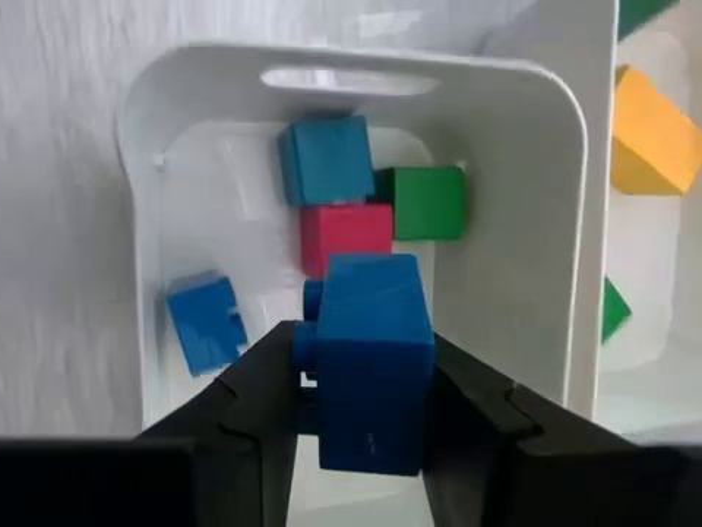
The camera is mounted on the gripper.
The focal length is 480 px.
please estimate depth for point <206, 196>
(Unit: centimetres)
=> 19.5
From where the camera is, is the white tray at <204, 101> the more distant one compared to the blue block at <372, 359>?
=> Yes
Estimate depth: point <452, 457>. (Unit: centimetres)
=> 8.0
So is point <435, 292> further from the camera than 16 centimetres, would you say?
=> Yes
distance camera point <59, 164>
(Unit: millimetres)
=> 177
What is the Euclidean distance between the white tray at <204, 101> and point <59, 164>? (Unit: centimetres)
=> 7.0
